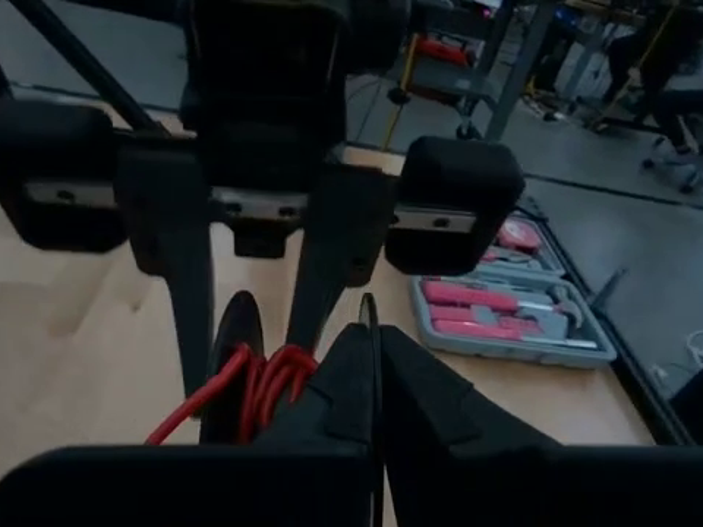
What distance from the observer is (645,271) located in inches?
90.56

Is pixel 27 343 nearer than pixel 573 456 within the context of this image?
No

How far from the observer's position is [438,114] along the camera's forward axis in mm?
3291

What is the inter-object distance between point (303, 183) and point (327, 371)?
0.11 metres

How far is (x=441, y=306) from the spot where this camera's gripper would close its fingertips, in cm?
39.8

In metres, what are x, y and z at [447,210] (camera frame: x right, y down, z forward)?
(0.036, -0.020, 0.183)

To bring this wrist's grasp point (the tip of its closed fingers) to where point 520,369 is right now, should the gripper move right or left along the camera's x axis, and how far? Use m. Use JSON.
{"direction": "right", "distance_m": 0.160}

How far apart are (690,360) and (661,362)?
0.14 m

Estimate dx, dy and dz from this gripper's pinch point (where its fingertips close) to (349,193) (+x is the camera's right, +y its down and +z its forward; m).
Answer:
(-0.006, -0.043, 0.054)

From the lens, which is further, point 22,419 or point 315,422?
point 22,419

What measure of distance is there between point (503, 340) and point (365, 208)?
34.7cm

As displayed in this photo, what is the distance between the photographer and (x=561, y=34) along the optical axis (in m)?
3.83

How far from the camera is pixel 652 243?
254.7 cm

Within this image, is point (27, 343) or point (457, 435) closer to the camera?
point (457, 435)

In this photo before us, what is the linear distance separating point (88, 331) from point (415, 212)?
32.8 centimetres

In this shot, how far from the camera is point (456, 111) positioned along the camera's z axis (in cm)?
341.2

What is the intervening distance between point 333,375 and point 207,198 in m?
0.10

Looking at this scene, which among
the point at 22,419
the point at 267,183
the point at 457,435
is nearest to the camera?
the point at 457,435

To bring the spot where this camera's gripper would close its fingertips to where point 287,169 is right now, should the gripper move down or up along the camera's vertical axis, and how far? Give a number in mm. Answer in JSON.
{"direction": "up", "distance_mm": 54}

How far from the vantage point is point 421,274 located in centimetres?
21.3

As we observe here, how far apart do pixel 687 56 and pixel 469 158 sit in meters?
4.25

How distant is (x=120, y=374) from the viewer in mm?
363

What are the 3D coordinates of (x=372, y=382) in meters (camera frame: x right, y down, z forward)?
(0.003, 0.019, 0.077)

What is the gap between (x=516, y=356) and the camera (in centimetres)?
47.2

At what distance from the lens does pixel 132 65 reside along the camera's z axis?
113.26 inches

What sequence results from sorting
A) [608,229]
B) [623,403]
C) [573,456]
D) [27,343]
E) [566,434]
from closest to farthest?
1. [573,456]
2. [27,343]
3. [566,434]
4. [623,403]
5. [608,229]

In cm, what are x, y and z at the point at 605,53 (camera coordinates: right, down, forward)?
(196.1, -162.8, 376.2)
